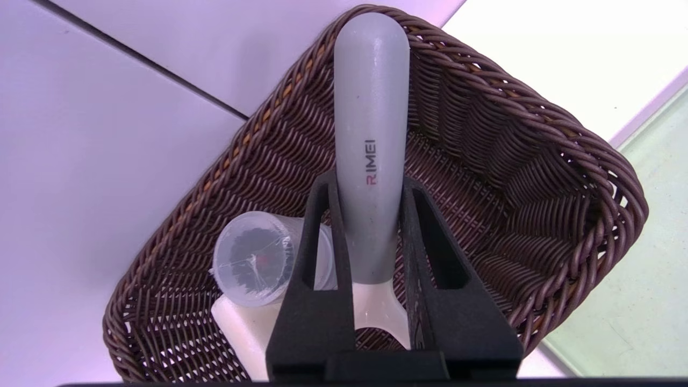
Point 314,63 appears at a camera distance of 8.5 inches.
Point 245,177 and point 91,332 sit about 7.5 inches from each other.
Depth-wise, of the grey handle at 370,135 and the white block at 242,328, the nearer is the grey handle.
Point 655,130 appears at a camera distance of 9.1 inches.
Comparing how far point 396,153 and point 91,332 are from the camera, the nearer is point 396,153.
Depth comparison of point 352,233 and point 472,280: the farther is point 352,233.
